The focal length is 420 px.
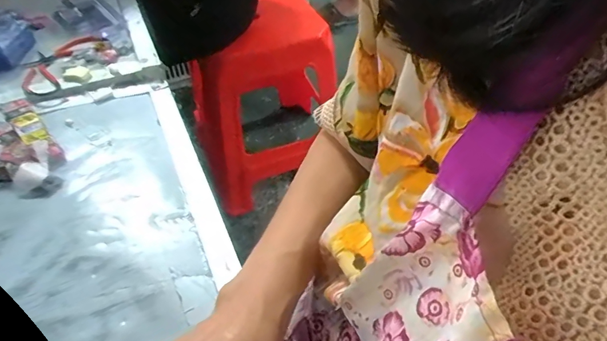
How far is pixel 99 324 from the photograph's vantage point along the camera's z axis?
0.328 metres

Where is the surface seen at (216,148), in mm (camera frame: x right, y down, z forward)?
(-211, -54, 1024)

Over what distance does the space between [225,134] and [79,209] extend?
2.060ft

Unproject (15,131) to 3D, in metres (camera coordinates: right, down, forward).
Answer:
(-0.308, -0.041, 0.451)

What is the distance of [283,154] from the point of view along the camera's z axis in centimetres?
113.4

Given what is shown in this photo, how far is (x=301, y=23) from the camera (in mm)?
972

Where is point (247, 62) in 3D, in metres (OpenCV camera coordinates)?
(-0.123, -0.238, 0.925)

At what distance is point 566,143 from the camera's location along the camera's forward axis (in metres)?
0.150

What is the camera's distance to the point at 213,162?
1.040 meters

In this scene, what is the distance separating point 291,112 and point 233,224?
46.6 centimetres

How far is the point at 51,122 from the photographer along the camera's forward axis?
473 mm

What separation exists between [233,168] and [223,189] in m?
0.066

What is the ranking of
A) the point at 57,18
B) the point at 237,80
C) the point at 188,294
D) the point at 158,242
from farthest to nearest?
the point at 237,80 > the point at 57,18 > the point at 158,242 > the point at 188,294

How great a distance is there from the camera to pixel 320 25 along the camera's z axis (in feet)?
3.214

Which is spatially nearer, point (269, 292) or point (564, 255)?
point (564, 255)

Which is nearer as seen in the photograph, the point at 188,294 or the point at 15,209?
the point at 188,294

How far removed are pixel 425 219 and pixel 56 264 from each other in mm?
321

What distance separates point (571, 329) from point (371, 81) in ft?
0.579

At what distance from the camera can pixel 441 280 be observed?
0.192m

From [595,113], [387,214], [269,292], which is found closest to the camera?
[595,113]

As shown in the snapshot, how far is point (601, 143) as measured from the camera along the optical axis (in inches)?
5.61

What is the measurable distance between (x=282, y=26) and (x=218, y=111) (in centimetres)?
24.1

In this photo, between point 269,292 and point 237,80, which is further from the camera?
point 237,80
